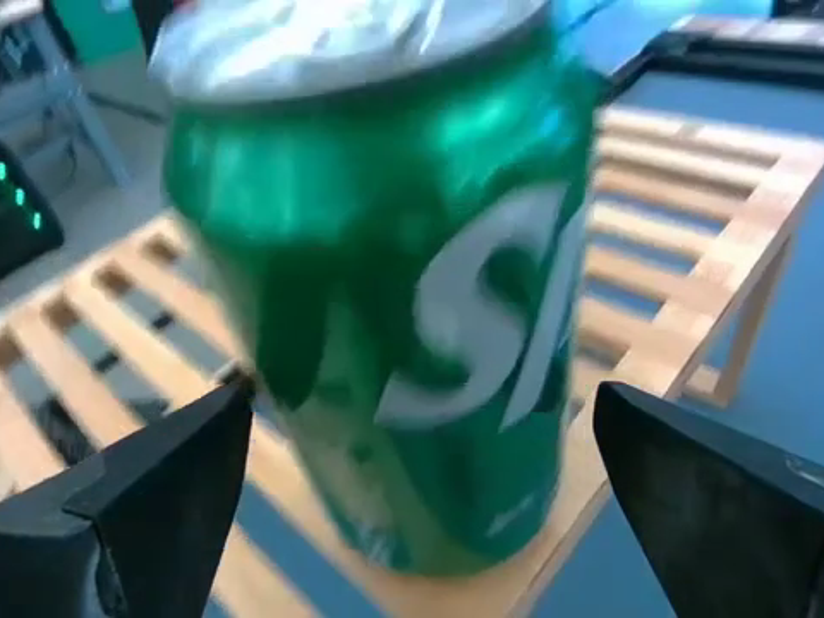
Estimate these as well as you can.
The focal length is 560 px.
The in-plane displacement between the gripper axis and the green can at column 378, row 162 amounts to 9 millimetres to the left and 50 millimetres up.
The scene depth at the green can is 68 millimetres.
